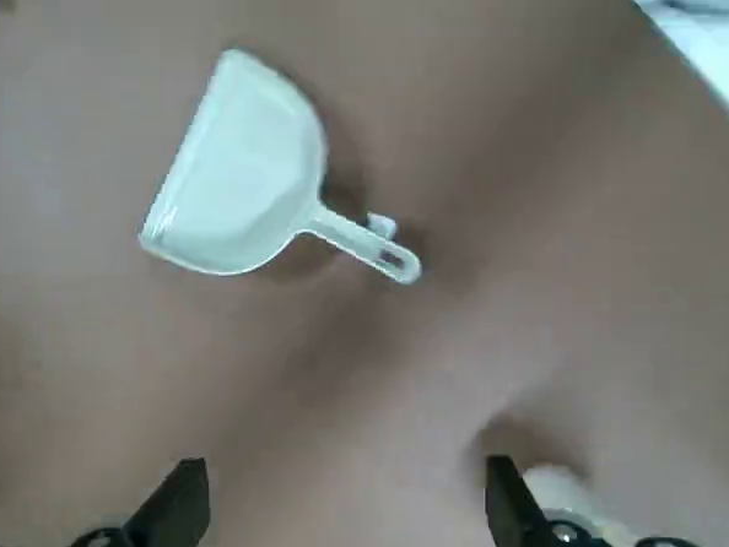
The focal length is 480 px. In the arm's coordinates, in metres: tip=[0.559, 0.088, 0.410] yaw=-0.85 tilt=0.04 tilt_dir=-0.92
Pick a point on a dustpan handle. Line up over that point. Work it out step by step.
Dustpan handle: at (393, 260)
Spot straight below the gripper: (356, 300)
Offset right in the picture ~ 0.038 m
Offset up in the picture ~ 0.049 m
Picture right, in the arm's axes = (cos(yaw), sin(yaw)) = (cos(-0.85), sin(-0.85)) = (0.660, -0.751)
Picture up, in the arm's axes = (-sin(yaw), cos(yaw)) = (0.751, 0.660)
Move = offset right * picture right + offset up * picture up = 0.038 * (0.660, -0.751) + 0.049 * (0.751, 0.660) = (0.062, 0.004) m
New position = tip + move = (0.559, 0.088) + (0.062, 0.004) = (0.621, 0.092) m
Distance to move = sqrt(0.062**2 + 0.004**2) = 0.062 m
Lined up already (within 0.02 m)? 0.062 >= 0.02, so no
